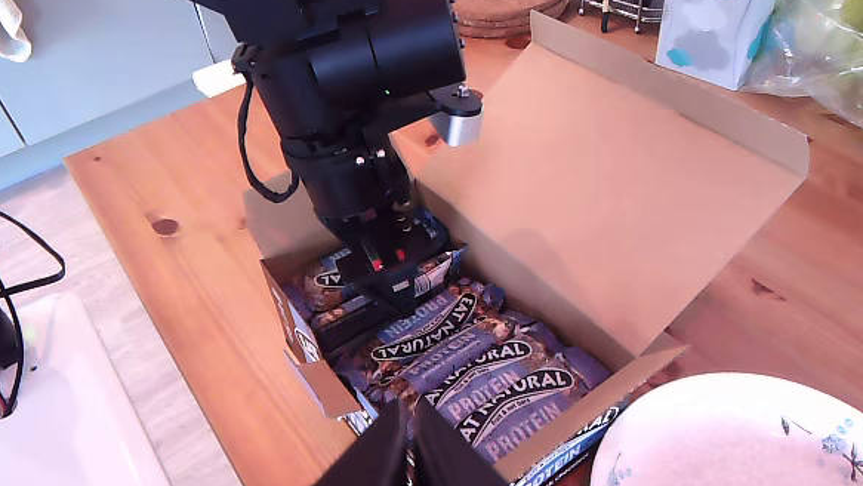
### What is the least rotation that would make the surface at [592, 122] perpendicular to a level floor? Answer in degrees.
59°

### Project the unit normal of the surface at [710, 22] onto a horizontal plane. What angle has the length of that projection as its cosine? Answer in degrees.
3°

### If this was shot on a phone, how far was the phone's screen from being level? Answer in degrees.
47°

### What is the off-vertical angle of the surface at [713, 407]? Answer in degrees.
45°

